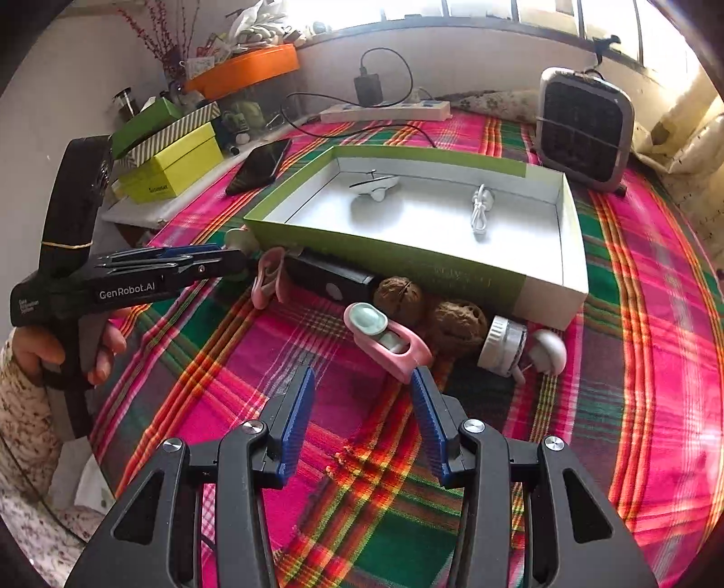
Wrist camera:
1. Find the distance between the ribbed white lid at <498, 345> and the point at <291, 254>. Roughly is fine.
~5 inches
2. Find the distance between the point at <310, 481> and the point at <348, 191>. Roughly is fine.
~10 inches
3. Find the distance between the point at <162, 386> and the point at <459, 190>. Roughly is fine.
~12 inches
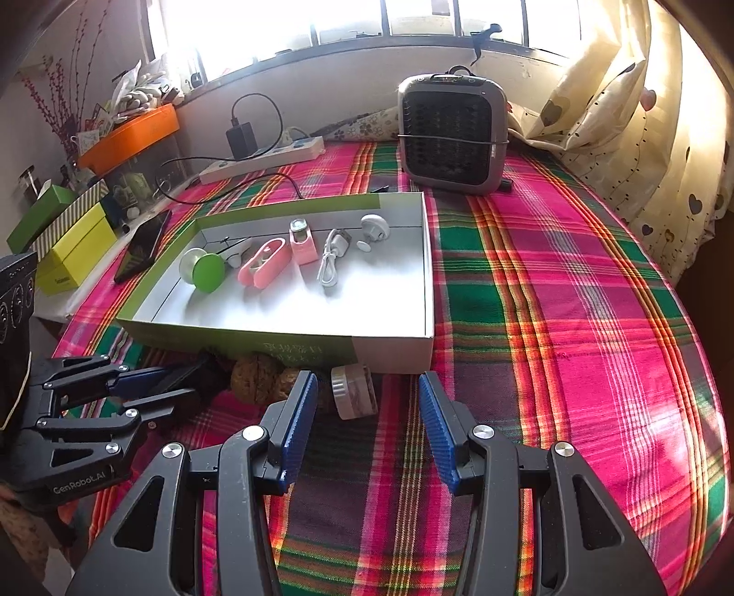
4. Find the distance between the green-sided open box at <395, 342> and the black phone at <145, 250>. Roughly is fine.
~15 inches
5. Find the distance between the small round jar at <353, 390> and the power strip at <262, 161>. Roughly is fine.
~18 inches
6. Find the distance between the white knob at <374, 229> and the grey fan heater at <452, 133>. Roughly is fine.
~6 inches
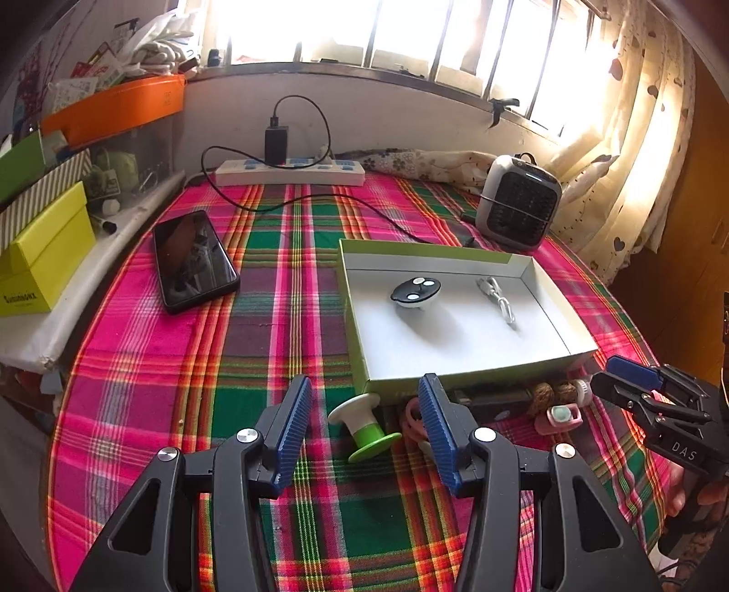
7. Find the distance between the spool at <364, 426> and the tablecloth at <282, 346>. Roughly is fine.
~4 inches
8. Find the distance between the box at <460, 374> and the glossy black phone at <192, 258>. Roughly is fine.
~10 inches
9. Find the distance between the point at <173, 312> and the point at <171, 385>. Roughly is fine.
~3 inches
